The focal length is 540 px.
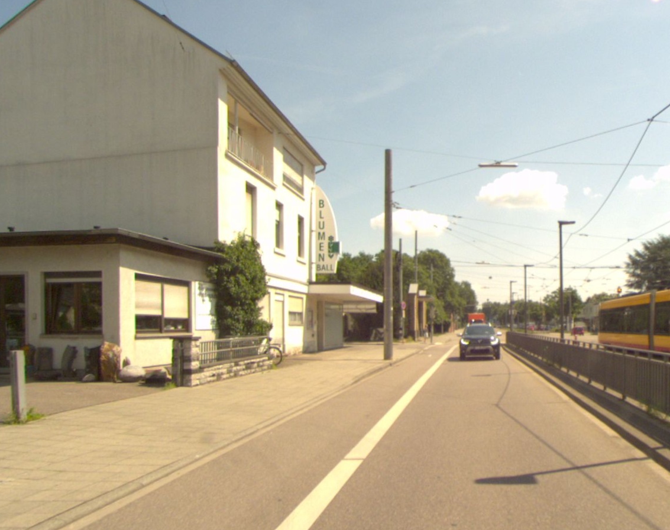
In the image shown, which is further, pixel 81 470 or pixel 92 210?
pixel 92 210

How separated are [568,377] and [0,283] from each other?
48.1 ft

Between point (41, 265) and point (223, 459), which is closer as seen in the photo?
point (223, 459)

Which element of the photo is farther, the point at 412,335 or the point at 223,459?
the point at 412,335

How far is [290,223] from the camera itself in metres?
25.8

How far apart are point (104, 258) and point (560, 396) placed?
36.2ft

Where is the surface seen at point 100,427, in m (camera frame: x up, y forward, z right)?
(-2.57, 9.22, -3.48)

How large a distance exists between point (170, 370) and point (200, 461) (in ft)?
20.7

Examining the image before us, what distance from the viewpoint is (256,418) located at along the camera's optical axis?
10.0 metres

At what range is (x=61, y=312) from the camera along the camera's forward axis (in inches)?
828

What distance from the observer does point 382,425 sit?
8.81 meters

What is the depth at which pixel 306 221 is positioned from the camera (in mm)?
28136

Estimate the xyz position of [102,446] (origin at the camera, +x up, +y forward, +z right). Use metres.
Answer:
(-2.50, 8.01, -3.02)

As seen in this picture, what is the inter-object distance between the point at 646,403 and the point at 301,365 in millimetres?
15122

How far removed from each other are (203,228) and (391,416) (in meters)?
11.6

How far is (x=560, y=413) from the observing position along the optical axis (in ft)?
29.1

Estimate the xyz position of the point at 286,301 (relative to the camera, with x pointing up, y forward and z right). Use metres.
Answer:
(-1.70, 24.97, -1.84)

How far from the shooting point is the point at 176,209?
65.4ft

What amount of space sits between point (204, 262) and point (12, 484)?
453 inches

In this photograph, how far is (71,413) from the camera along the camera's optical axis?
34.1 ft

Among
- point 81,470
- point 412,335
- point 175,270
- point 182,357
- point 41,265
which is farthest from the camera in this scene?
point 412,335

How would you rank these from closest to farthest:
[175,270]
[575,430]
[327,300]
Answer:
[575,430]
[175,270]
[327,300]

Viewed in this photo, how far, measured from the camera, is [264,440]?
27.2ft
